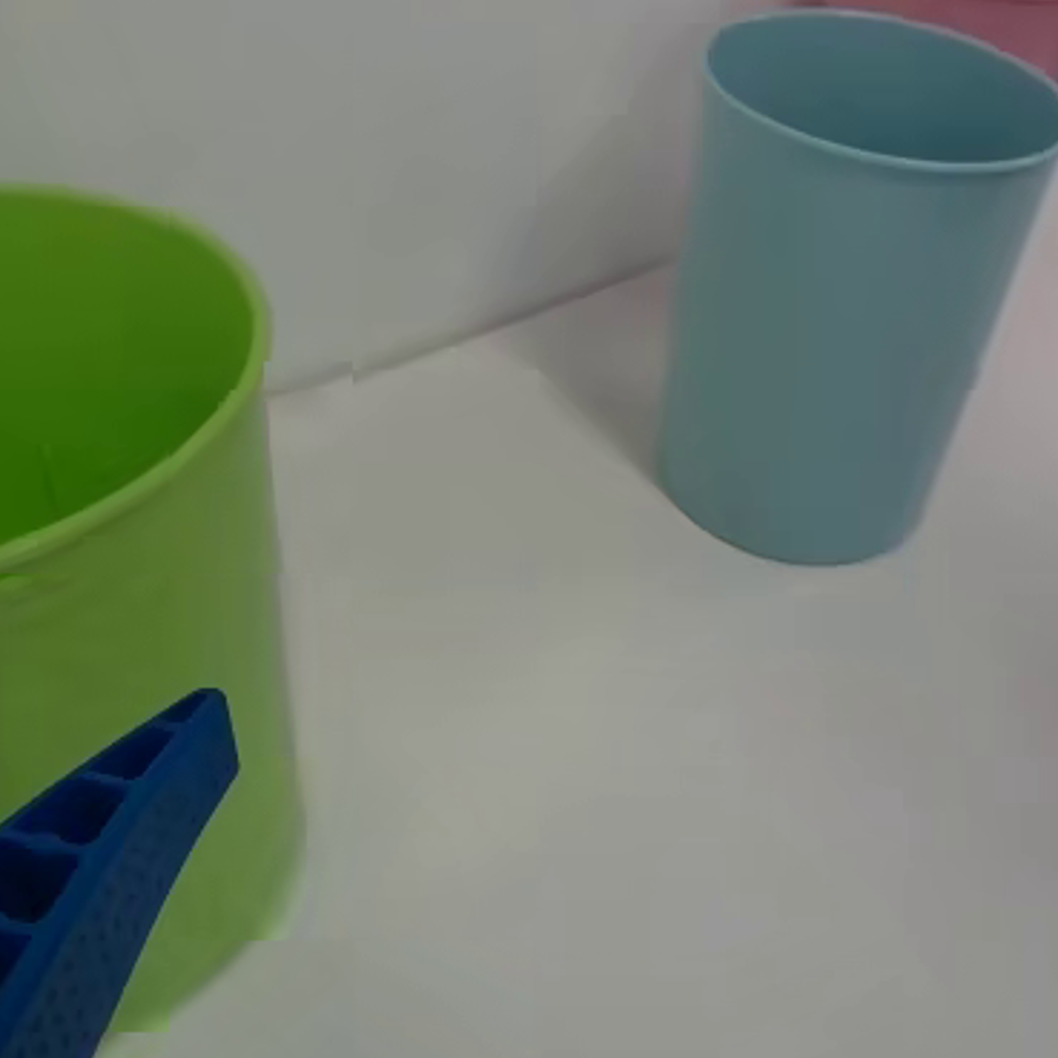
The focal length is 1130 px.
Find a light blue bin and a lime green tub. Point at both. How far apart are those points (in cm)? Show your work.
Light blue bin: pixel (830, 305), depth ≈ 46.5 cm
Lime green tub: pixel (101, 563), depth ≈ 24.4 cm
Difference in the image plane ≈ 20.4 cm
Depth difference = 46.5 − 24.4 = 22.1 cm
Straight-line distance = √(difference in the image plane² + depth difference²) = √(20.4² + 22.1²) = 30.1 cm
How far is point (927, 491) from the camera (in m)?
0.578
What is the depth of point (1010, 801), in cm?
46.4
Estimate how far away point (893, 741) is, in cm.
48.4
